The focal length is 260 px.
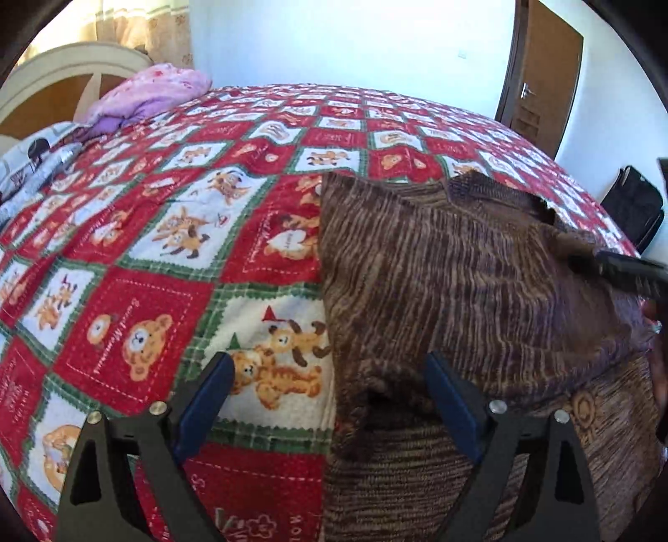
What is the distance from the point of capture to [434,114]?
1.865 ft

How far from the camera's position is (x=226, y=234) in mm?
181

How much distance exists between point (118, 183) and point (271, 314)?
326mm

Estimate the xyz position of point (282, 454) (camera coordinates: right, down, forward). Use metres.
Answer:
(-0.019, 0.072, 0.090)

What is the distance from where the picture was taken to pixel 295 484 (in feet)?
0.266

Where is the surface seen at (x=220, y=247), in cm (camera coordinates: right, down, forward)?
(-7.7, -2.7, 17.2)

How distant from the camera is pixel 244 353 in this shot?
0.397 ft

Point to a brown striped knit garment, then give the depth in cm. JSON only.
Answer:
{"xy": [460, 284], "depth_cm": 13.8}

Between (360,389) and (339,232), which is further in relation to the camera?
(339,232)

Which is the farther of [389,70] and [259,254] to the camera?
[389,70]

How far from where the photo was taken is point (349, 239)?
0.517 feet

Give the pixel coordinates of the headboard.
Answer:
(63, 67)

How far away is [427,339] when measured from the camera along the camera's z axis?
0.121 m

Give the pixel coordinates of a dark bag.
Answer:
[633,204]

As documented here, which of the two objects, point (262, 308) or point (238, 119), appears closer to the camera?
point (262, 308)

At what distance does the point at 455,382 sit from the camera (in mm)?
81

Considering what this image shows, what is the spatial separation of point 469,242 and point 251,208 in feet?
0.585

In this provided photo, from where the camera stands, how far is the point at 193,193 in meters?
0.212

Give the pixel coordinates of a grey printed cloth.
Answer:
(41, 169)

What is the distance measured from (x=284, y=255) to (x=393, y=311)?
0.083 m

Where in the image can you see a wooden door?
(542,75)

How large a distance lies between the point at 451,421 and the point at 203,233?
0.198 meters
